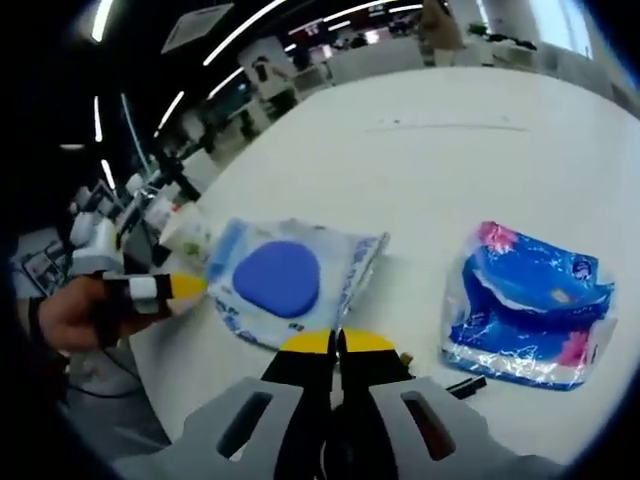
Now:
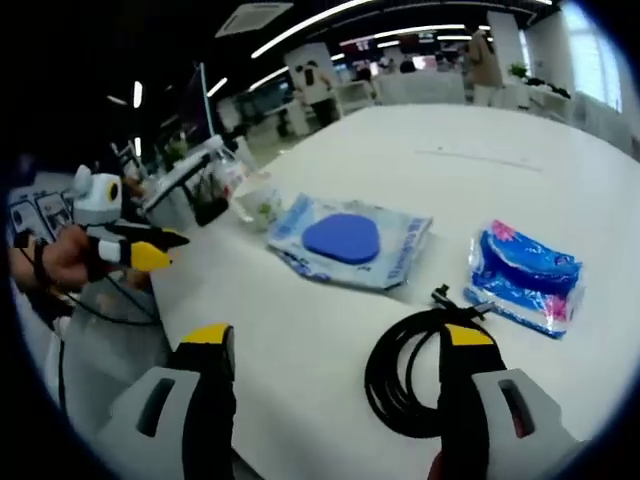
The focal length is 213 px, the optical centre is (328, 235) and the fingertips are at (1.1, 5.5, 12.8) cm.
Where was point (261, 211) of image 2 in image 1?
[189, 252]
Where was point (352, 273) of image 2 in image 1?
[281, 333]
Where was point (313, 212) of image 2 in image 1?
[246, 242]
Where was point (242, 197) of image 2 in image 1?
[168, 238]
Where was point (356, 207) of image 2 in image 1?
[293, 229]
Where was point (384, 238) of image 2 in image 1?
[325, 275]
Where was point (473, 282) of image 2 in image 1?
[451, 341]
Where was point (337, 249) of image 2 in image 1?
[268, 296]
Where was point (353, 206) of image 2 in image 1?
[290, 228]
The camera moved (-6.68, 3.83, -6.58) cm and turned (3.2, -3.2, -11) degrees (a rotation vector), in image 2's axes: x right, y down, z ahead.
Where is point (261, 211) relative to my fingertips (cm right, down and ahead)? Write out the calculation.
Match in image 1: (189, 252)
Lens distortion: too large to triangulate
Estimated depth ≈ 31.2 cm
Right of the camera ≈ -10.2 cm
Down from the camera ≈ -3.6 cm
Offset = (right, down, depth) − fingertips = (-10.2, -3.6, 31.2) − (1.1, 5.5, 12.8) = (-11.3, -9.1, 18.4) cm
Between the fingers? no
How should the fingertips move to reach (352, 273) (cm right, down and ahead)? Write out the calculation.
Match in image 1: (281, 333)
Lens distortion: small
Without the rotation = (281, 333) rotated by (-3.2, 3.2, 11) degrees = (273, 336)
Shift in x = 273 − 352 = -79 px
Pixels from centre = 273 − 328 = -55 px
Depth = (focal length × move right − pixels from centre × move ahead) ÷ shift = (213 × (-6.68) − (-55) × (-6.58)) ÷ (-79) = (-1422.84 − 361.9) ÷ (-79) = -1784.74 ÷ (-79) = 22.6 cm
Right of the camera = (x − centre x) × depth ÷ focal length = (352 − 328) × 22.6 ÷ 213 = 2.5 cm
Down from the camera = (y − centre y) × depth ÷ focal length = (273 − 235) × 22.6 ÷ 213 = 4.0 cm
Offset = (right, down, depth) − fingertips = (2.5, 4.0, 22.6) − (1.1, 5.5, 12.8) = (1.4, -1.5, 9.8) cm
Between the fingers? no
